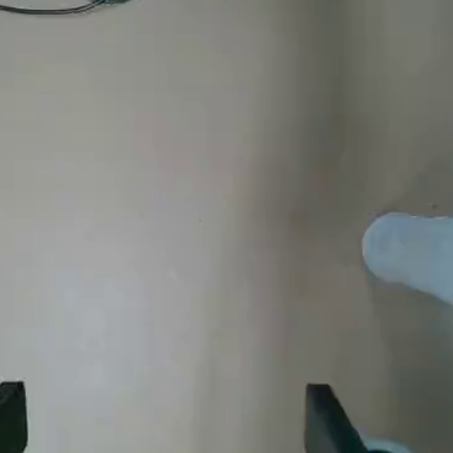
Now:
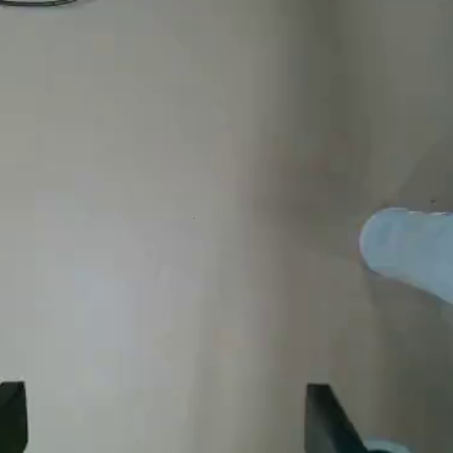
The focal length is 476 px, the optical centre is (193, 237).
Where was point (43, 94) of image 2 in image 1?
[54, 100]
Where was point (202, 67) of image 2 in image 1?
[209, 75]
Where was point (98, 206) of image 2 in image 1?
[106, 210]
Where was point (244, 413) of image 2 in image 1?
[248, 414]
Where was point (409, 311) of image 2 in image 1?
[410, 315]
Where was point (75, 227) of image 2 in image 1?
[83, 230]
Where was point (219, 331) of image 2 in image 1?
[224, 333]
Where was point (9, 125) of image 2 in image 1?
[20, 129]
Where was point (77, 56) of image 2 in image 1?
[88, 63]
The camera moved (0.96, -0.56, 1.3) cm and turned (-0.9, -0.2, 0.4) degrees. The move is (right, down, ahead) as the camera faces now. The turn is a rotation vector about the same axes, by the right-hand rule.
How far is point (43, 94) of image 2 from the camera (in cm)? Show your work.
In image 1: (54, 100)
Lens distortion: small
Without the rotation = (54, 100) rotated by (0.9, 0.2, -0.4) degrees = (54, 93)
Shift in x = 54 − 43 = 11 px
Pixels from centre = 54 − 193 = -139 px
Depth = (focal length × move right − pixels from centre × move ahead) ÷ shift = (476 × 0.96 − (-139) × 1.3) ÷ 11 = (456.96 − (-180.7)) ÷ 11 = 637.66 ÷ 11 = 58.0 cm
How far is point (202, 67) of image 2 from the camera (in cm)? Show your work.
In image 1: (209, 75)
Lens distortion: small
Without the rotation = (209, 75) rotated by (0.9, 0.2, -0.4) degrees = (210, 66)
Shift in x = 210 − 202 = 8 px, too small to triangulate
Depth ≈ 58.3 cm
